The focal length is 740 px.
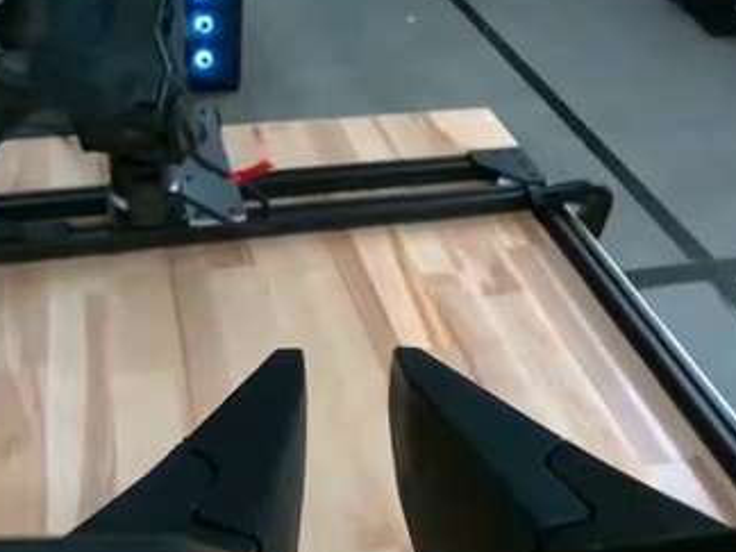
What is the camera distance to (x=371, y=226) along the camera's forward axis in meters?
0.684

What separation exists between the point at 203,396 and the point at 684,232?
6.561 feet

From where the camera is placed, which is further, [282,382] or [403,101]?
[403,101]

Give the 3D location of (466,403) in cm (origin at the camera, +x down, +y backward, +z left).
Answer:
(1.5, -8.8, -1.1)

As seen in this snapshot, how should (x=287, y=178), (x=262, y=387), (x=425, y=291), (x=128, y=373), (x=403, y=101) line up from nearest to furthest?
(x=262, y=387) → (x=128, y=373) → (x=425, y=291) → (x=287, y=178) → (x=403, y=101)

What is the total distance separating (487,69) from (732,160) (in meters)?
0.905

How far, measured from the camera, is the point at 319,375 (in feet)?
1.792

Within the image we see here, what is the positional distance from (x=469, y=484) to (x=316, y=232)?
1.960 feet

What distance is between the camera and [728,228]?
2261 millimetres

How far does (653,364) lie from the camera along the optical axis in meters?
0.597

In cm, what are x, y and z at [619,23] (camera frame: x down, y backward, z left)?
(-110.2, -332.8, -108.4)

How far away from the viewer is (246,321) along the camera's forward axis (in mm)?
577

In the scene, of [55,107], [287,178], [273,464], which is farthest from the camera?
[287,178]

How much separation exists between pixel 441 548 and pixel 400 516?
0.406 m

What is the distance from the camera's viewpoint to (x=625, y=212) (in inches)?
88.87

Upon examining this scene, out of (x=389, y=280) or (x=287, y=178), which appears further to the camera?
(x=287, y=178)

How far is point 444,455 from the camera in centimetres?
8.3

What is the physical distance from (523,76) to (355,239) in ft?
7.799

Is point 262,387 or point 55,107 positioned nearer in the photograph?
point 262,387

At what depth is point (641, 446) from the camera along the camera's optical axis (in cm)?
54.1

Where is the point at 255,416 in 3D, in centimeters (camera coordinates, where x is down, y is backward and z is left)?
(1.6, -8.1, 1.3)

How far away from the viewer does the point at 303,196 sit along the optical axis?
2.275 ft

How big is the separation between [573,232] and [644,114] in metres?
2.253
